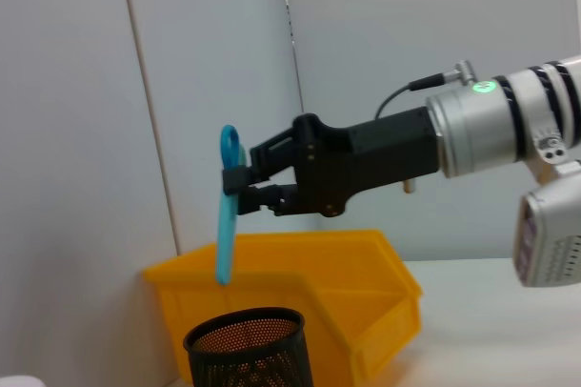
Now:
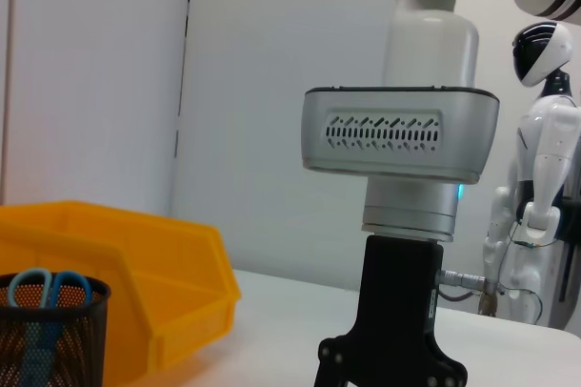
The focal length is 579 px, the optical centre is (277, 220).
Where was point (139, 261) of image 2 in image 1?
[313, 278]
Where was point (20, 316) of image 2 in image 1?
[233, 359]
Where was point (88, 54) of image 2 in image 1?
[216, 96]
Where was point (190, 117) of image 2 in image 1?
hidden
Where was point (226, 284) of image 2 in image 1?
[404, 283]
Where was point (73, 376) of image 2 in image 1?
out of view
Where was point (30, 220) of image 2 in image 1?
[207, 262]
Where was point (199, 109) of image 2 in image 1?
[325, 113]
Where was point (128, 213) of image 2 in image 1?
[291, 235]
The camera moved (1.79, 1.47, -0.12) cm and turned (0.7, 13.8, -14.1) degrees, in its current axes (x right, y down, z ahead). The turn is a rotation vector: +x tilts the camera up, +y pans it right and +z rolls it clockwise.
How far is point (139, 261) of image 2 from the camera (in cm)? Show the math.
In image 1: (313, 278)
Lens distortion: small
Without the rotation = (313, 278) rotated by (-0.7, -13.8, 14.1) degrees = (157, 276)
Shift in x = 157 − 139 = 18 px
Pixels from centre = 157 − 277 = -120 px
Depth = (focal length × move right − pixels from centre × move ahead) / shift = (579 × 1.79 − (-120) × (-0.12)) / 18 = (1036.41 − 14.4) / 18 = 1022.01 / 18 = 56.8 cm
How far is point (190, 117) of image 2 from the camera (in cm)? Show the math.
In image 1: hidden, so can't triangulate
Depth ≈ 92.9 cm
